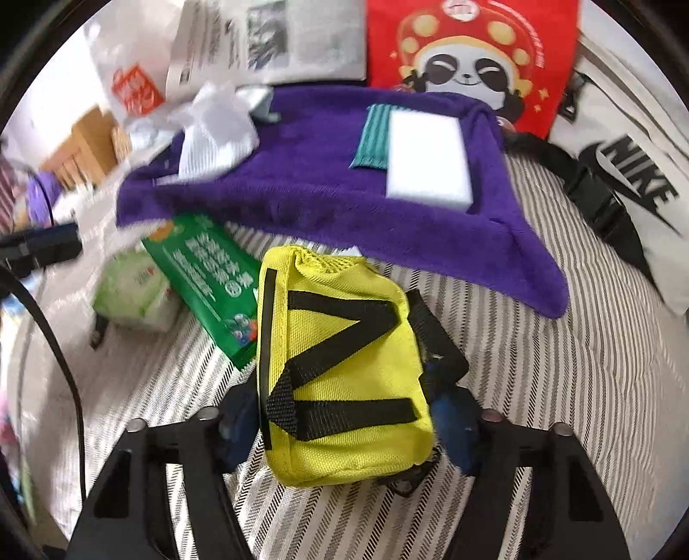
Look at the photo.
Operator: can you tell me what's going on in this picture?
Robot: a gripper is reaching around a yellow pouch with black straps on a striped cloth, with a purple cloth, a green packet and some bags around it.
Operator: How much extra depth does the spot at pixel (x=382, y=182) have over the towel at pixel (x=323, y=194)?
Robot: 49 mm
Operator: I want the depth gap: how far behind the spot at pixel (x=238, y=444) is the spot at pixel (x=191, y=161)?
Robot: 138 mm
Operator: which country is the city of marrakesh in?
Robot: morocco
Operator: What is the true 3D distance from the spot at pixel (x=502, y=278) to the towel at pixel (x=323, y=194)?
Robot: 112 mm
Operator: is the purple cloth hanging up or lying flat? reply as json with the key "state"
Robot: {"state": "lying flat"}
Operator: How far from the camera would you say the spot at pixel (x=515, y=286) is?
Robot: 132 mm
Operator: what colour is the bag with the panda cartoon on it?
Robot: the bag with the panda cartoon is red.
